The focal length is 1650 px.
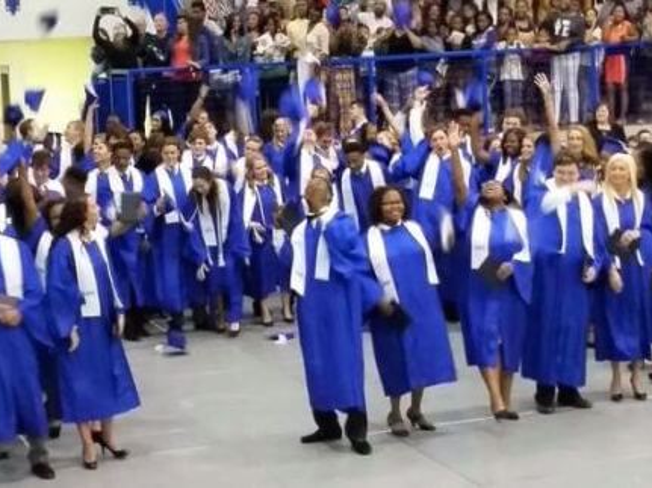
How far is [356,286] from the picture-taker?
32.1ft

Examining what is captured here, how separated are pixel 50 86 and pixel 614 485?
1337 centimetres

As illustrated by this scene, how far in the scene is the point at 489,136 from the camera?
15.9 m

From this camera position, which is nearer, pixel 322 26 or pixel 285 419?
pixel 285 419

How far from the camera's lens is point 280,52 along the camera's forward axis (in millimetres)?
18621

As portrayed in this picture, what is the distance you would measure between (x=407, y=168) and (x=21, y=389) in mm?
5241

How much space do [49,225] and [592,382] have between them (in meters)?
4.14

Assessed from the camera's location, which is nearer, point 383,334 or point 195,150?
point 383,334

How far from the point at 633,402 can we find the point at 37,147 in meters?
6.57

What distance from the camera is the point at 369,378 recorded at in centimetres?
1220

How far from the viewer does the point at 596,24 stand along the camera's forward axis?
19831 millimetres

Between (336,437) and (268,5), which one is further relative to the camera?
(268,5)

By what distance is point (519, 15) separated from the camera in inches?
771

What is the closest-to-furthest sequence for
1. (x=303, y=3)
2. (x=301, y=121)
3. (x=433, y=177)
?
1. (x=433, y=177)
2. (x=301, y=121)
3. (x=303, y=3)

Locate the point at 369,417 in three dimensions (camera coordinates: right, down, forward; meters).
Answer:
(0.29, 1.14, 10.86)

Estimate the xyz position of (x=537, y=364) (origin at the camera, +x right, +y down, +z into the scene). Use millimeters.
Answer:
(1378, 787, 10757)

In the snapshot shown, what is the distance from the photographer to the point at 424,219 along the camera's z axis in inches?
541

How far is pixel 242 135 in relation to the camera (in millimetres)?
17117

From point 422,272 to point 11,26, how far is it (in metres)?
12.6

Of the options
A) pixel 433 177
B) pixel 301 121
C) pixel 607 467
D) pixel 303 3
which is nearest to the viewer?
pixel 607 467

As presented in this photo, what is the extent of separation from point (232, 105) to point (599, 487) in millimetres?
10296

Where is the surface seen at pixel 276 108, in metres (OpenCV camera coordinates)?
(-0.56, -1.52, 18.40)

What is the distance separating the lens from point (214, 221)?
47.5 feet
